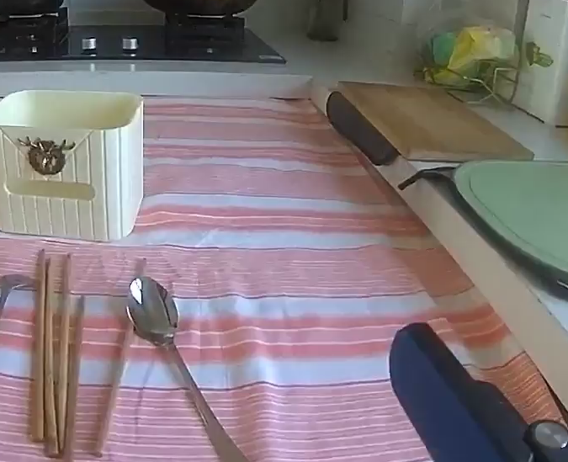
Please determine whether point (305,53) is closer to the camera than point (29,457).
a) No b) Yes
a) No
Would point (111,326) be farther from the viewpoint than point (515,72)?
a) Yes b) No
b) No
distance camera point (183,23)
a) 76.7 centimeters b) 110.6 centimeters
b) 110.6 centimeters
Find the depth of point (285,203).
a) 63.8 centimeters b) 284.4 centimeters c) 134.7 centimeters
a) 63.8 centimeters
